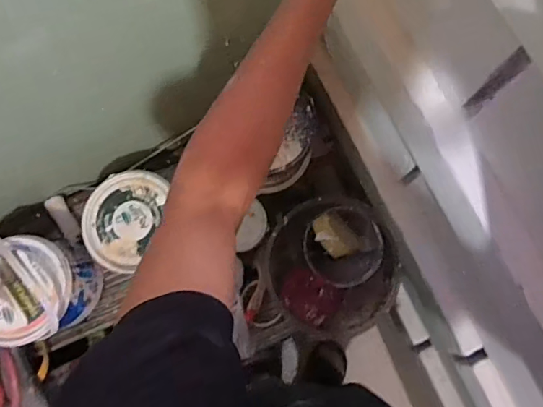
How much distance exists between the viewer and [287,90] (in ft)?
1.266

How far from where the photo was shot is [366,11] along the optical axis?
22.44 inches

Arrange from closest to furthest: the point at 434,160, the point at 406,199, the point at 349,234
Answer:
the point at 434,160
the point at 406,199
the point at 349,234

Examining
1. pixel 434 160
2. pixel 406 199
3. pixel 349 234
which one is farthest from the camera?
pixel 349 234

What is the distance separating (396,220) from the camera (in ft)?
2.613

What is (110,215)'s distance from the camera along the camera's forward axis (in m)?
0.871

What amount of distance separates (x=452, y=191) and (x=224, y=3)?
0.406 metres

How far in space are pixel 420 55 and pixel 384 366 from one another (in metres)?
1.164

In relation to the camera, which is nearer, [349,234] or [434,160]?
[434,160]

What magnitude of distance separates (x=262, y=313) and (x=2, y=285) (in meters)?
0.475

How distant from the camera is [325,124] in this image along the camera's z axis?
1065mm

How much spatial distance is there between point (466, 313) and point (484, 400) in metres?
0.131

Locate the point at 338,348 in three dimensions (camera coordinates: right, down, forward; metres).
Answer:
(0.206, 0.427, 1.474)

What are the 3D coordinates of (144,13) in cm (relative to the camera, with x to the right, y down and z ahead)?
(-16.8, -25.5, 60.2)

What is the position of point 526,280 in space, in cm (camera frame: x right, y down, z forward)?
(26.6, 7.7, 49.2)

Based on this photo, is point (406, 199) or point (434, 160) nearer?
point (434, 160)

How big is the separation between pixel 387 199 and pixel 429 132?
273mm

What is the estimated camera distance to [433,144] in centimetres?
53.5

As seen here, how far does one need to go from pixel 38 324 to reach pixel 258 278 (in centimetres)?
40.5

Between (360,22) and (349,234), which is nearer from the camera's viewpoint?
(360,22)

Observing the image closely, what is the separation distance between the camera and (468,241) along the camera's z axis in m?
0.551

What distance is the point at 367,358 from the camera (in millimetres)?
1482

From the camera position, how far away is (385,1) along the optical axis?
0.552 m
